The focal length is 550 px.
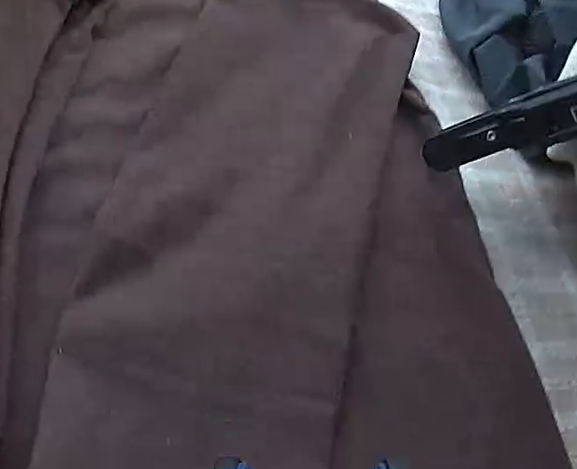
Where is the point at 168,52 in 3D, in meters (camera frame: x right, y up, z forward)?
(-0.072, 0.112, 0.319)

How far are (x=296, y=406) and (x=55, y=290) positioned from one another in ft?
0.37

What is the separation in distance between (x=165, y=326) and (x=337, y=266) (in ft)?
0.27

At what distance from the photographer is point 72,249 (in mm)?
232

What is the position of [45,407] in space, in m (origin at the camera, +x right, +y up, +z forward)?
(-0.094, -0.063, 0.189)

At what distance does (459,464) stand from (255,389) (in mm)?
92

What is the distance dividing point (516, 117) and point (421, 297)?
9.5 centimetres

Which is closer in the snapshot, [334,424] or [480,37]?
[334,424]

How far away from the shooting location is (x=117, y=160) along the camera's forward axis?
264 millimetres

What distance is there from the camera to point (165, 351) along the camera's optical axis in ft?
0.70

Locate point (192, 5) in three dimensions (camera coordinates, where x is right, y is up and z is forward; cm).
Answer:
(-6.5, 15.9, 35.3)

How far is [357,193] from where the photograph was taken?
28.1cm

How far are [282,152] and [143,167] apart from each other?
72mm

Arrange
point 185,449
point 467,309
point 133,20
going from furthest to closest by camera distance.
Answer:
point 133,20, point 467,309, point 185,449

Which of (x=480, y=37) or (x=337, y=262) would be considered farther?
(x=480, y=37)

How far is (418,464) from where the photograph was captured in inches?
8.19

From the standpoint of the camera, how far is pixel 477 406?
0.745ft

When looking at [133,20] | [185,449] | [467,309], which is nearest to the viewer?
[185,449]

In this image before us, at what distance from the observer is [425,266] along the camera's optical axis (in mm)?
263

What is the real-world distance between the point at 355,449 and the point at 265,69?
22.3 cm

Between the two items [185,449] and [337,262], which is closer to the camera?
[185,449]

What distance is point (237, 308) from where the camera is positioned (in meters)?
0.23

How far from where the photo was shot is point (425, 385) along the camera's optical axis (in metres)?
0.23
